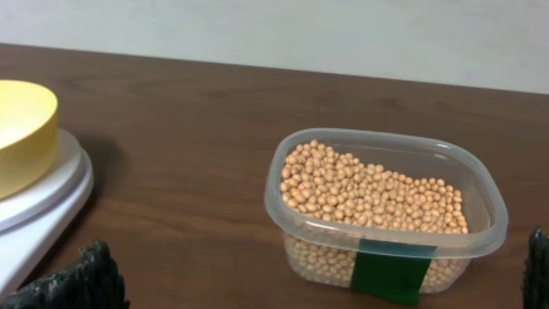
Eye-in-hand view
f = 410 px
need distance the spot at pixel (128, 57) to the spot at pixel (230, 83)
In cm, please. Just the number. 17.7
Is the spot at pixel (398, 77) less than 90 cm out from the lens? yes
How far is the spot at pixel (117, 151) to the spot at pixel (220, 147) (cm)? Just the number. 10.1
How far would I have to move to get from the spot at pixel (511, 87) to the spot at pixel (464, 52) in a straight line (cm)? Just the number. 10.1
Checking: how far is the spot at pixel (117, 151) from my camera right now (cm)? Just the number. 42.4
Need the closer of the spot at pixel (220, 147) and the spot at pixel (511, 87) to the camera. spot at pixel (220, 147)
